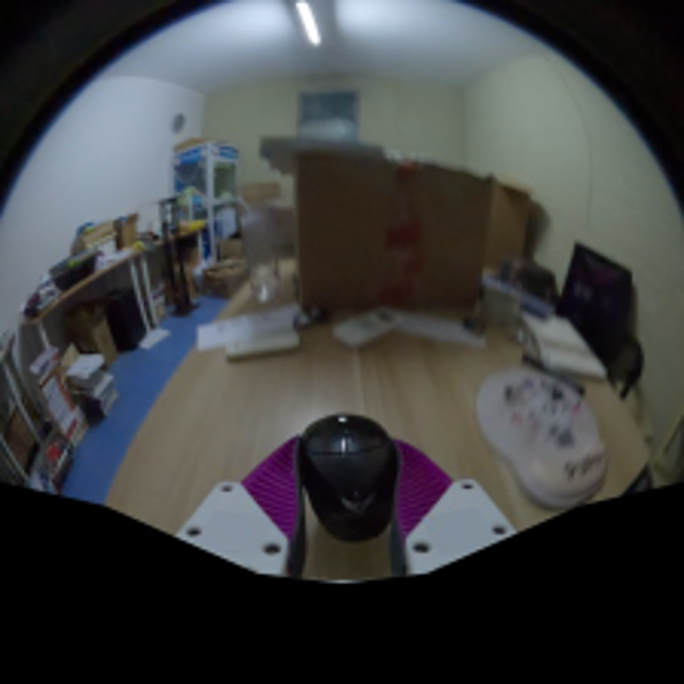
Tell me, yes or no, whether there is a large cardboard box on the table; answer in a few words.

Yes, there is one.

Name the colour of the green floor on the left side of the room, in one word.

Blue

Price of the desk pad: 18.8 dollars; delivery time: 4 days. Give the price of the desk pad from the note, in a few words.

18.8 dollars

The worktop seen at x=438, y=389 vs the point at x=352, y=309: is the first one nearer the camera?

yes

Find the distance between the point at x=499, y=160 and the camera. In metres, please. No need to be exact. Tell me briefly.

The point at x=499, y=160 sits about 2.11 metres away.

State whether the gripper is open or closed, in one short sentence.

The gripper is open, with its fingers on either side of a mouse.

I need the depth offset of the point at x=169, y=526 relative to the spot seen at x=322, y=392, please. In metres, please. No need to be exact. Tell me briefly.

My estimate is -0.18 metres.

